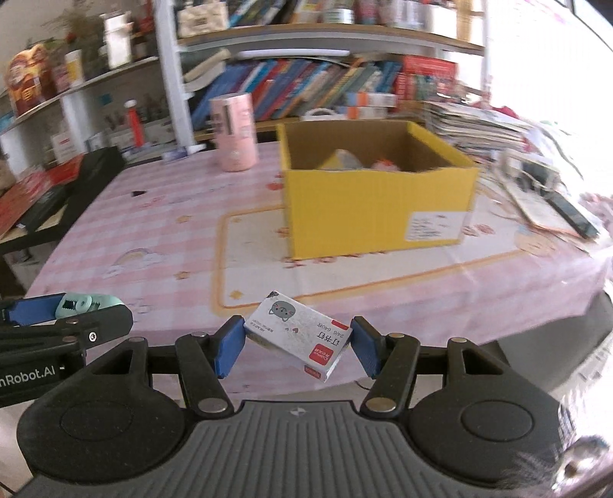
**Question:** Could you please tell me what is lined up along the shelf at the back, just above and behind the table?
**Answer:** A row of books

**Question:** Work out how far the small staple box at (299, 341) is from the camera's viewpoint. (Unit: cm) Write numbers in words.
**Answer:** thirteen centimetres

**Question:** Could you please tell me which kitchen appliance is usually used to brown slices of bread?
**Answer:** A toaster

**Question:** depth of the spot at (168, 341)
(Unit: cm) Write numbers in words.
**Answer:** twenty-eight centimetres

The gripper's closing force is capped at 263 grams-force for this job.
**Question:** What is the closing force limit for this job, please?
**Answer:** 263 grams-force

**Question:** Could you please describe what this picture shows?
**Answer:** A black gripper with blue fingertips holds a small white and red box in front of a table with a pink checked cloth, a yellow open box and a pink can, with cluttered shelves behind.

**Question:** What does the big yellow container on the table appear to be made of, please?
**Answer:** Cardboard

